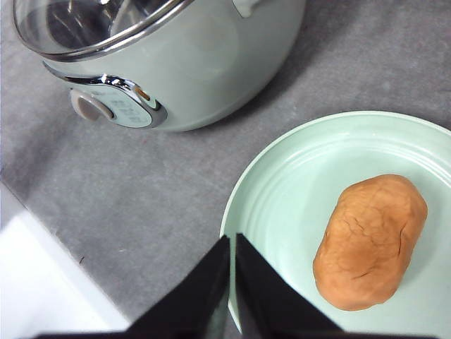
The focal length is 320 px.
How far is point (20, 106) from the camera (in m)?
0.485
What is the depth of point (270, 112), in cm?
30.8
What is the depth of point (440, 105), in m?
0.250
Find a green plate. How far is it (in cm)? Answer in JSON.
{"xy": [284, 197], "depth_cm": 26.8}
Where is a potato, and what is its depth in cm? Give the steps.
Pixel: (375, 226)
Opposite edges: (342, 309), (394, 175)
Span in pixels = √((394 - 342)² + (309 - 175)²) = 144 px
Physical span ≈ 8.8 cm
Distance from the camera = focal length · physical span / span in pixels = 320 · 8.8 / 144 = 19.6 cm
